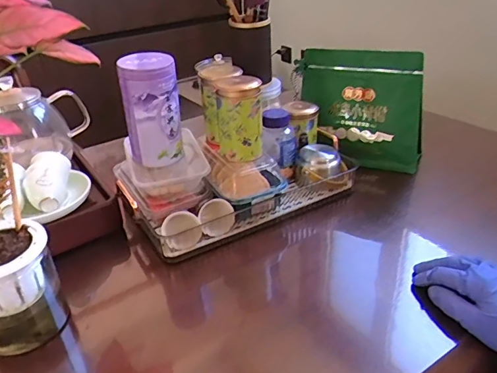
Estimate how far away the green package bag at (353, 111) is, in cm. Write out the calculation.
Opposite edges: (300, 96), (422, 96)
Physical size ≈ 23.2 cm
Size in the image = 422 - 300 = 122 px
Focal length ≈ 440 px
Depth = focal length · physical size / size in the image = 440 · 23.2 / 122 = 83.7 cm
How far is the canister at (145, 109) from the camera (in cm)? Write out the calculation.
Opposite edges: (144, 51), (160, 166)
Physical size ≈ 17.4 cm
Size in the image = √((160 - 144)² + (166 - 51)²) = 116 px
Depth = focal length · physical size / size in the image = 440 · 17.4 / 116 = 66.0 cm
